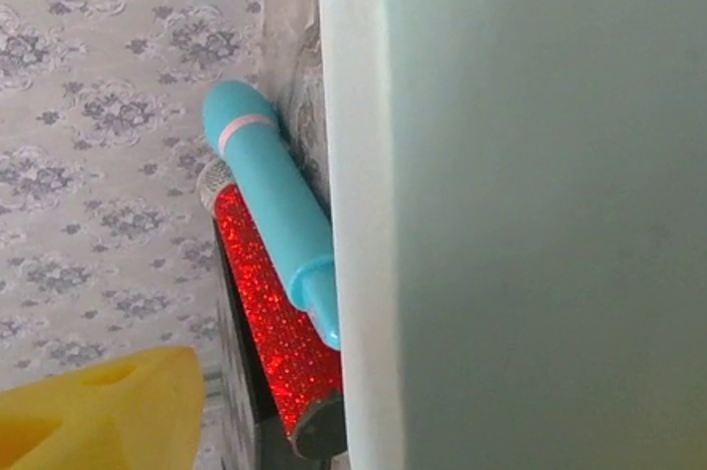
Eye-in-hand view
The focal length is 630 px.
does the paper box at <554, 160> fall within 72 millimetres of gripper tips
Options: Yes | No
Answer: Yes
